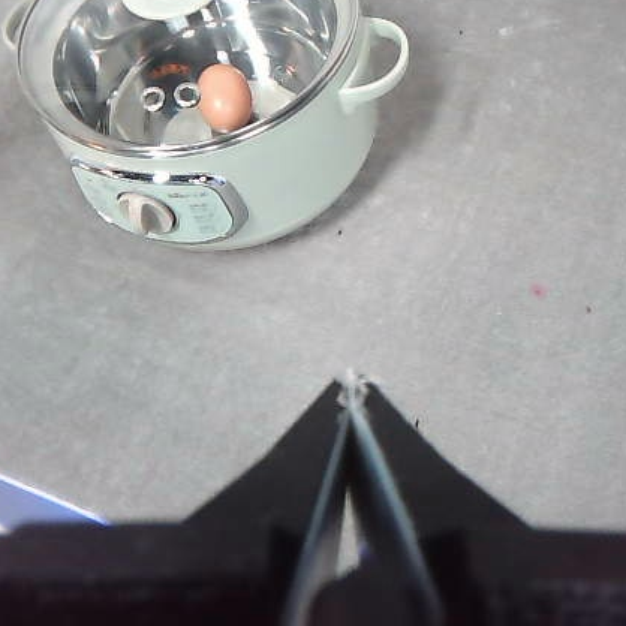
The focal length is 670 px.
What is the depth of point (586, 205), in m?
0.52
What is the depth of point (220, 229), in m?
0.47
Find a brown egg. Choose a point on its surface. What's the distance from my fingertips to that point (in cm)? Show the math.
Where the fingertips would meet: pixel (357, 394), depth ≈ 13.4 cm
Brown egg: pixel (223, 90), depth ≈ 50.3 cm
Forward = object depth − fingertip depth = 50.3 − 13.4 = 36.9 cm
Right of the fingertips ≈ -10.0 cm
Down from the fingertips ≈ -15.6 cm
Straight-line distance = √(forward² + right² + down²) = √(36.9² + (-10.0)² + (-15.6)²) = 41.3 cm
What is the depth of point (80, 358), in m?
0.50
